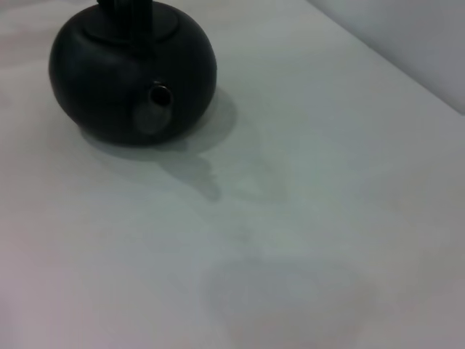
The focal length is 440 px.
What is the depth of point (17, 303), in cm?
26.0
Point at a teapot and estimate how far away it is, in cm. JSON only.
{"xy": [131, 72], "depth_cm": 29.8}
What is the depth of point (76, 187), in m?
0.326
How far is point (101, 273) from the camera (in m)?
0.276
